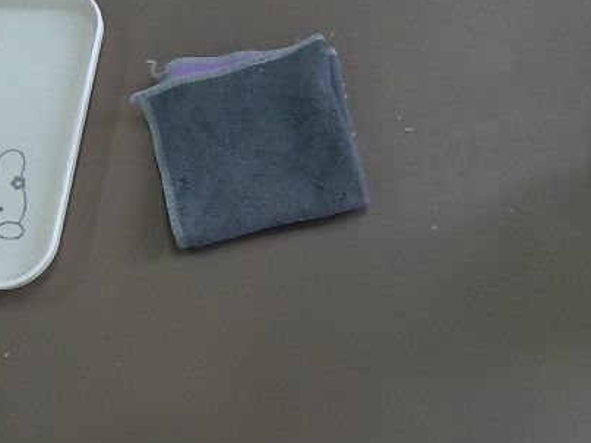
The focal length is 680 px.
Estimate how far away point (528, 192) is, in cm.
40.9
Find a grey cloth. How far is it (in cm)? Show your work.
Pixel: (250, 127)
Edges: (157, 160), (347, 115)
Size in pixels = sqrt((347 - 157)^2 + (160 - 115)^2) = 195 px
Actual size: about 12.5 cm
Distance = focal length * actual size / size in pixels = 680 * 12.5 / 195 = 43.6 cm
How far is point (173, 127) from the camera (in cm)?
43.9
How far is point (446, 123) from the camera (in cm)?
42.8
